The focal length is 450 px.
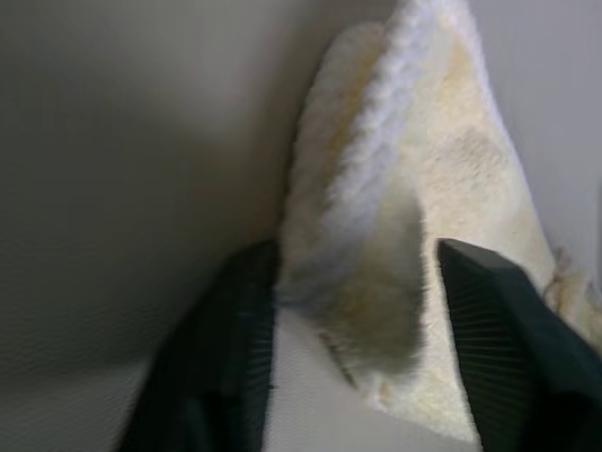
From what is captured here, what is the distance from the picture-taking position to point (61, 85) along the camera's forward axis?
6.9 centimetres

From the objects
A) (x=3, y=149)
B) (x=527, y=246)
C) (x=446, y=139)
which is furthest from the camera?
(x=527, y=246)

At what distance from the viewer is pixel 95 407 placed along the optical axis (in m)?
0.075

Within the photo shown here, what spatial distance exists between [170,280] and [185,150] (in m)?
0.024

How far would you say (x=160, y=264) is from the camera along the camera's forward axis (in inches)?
3.18

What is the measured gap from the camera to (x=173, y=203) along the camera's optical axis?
0.082m

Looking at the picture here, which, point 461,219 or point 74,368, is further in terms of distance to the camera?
point 461,219

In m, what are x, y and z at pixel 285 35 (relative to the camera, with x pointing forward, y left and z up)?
(0.097, 0.003, 0.042)

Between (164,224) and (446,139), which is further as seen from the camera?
(446,139)

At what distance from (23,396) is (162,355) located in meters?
0.021

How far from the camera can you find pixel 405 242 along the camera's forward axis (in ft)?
0.329

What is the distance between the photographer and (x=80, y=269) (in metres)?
0.073

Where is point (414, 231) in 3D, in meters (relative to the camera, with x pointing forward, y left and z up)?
(0.105, -0.027, -0.001)

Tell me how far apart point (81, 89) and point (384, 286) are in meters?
0.068

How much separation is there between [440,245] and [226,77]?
0.056 metres

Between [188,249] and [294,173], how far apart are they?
0.088ft

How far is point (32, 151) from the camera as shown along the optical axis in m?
0.068

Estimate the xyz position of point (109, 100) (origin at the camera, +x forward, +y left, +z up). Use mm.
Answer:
(74, 32, 21)

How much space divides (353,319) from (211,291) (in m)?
0.033

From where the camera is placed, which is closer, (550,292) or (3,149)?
(3,149)

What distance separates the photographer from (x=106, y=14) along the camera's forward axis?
0.239ft

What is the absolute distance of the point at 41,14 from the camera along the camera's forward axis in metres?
0.067

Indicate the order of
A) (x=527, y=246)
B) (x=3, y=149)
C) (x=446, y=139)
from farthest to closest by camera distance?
(x=527, y=246)
(x=446, y=139)
(x=3, y=149)
